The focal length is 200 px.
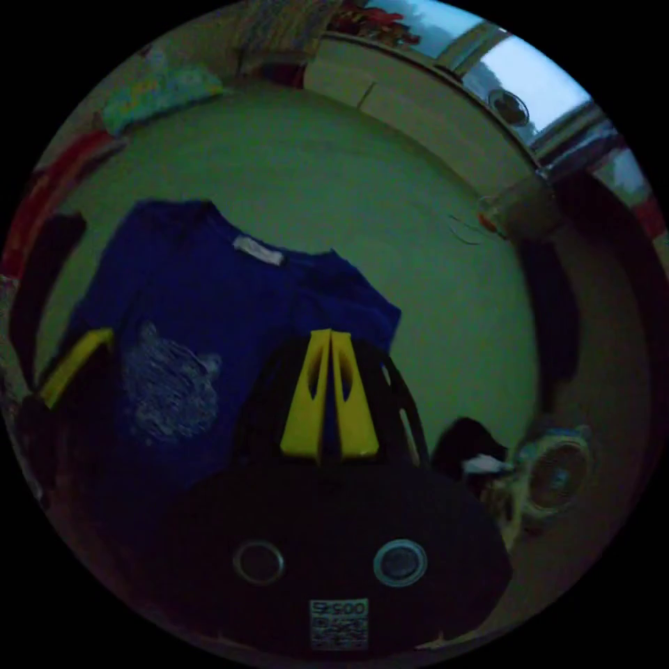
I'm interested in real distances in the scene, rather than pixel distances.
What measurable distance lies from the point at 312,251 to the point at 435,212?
0.61 m

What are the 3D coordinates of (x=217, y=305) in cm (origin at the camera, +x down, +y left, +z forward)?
(-5.7, 20.0, 29.2)

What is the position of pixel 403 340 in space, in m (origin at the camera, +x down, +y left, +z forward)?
(0.003, -0.147, 0.410)

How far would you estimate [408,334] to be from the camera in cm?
41.9

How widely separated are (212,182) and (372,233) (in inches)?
17.09

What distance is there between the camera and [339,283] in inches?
14.15

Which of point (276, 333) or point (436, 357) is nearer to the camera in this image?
point (276, 333)

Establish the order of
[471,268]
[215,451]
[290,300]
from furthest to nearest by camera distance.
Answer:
[471,268] → [290,300] → [215,451]

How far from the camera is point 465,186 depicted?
995mm

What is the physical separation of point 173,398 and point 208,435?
79mm

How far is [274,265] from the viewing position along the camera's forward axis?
0.33 metres

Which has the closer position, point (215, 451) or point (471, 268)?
point (215, 451)

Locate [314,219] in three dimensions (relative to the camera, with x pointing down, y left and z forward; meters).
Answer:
(-0.276, 0.050, 0.403)

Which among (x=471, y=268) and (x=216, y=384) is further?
(x=471, y=268)

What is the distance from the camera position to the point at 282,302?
0.33m

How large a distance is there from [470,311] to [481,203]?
1267mm

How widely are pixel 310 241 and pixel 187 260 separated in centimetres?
25.1

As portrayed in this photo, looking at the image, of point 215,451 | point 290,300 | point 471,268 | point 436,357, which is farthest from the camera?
point 471,268

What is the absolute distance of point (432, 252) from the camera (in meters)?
0.54

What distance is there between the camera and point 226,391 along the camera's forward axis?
10.45 inches

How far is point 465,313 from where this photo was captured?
1.731 ft

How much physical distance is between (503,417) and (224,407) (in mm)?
822

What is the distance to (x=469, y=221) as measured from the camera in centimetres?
76.1
